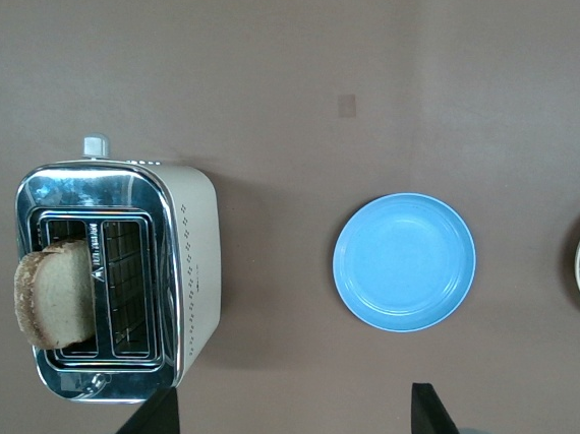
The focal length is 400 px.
Relative to the hand, does the chrome-topped toaster near x=121, y=276 fall on the left or right? Answer: left
how far in front of the tool tip is the chrome-topped toaster near x=121, y=276, along the approach
A rough figure will do. Write numbers in words. Answer: twenty-four centimetres
